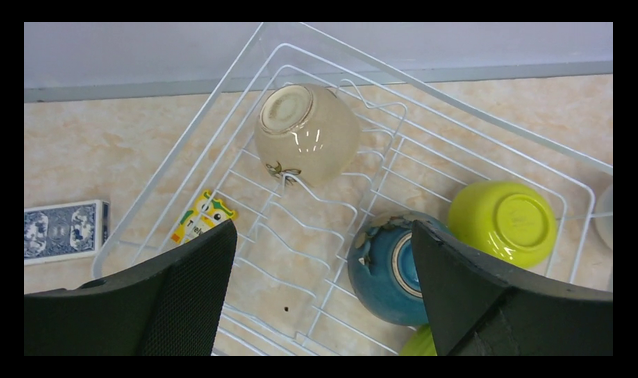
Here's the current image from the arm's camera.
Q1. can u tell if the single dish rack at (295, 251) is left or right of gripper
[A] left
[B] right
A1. [A]

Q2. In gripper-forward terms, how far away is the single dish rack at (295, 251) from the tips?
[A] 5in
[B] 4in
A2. [B]

